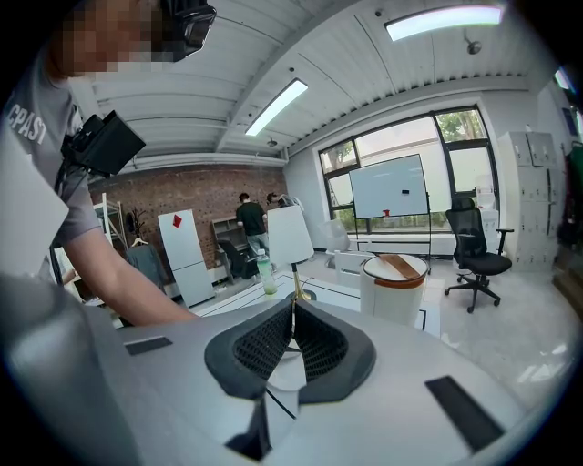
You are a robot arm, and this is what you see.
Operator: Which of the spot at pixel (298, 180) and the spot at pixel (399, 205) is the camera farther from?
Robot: The more distant is the spot at pixel (298, 180).
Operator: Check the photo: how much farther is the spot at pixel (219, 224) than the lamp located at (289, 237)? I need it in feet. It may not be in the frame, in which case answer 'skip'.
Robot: Roughly 7.1 feet.
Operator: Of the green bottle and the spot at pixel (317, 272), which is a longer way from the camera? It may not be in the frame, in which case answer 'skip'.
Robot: The more distant is the spot at pixel (317, 272).
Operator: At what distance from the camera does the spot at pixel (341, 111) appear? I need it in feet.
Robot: Roughly 6.5 feet from the viewpoint.
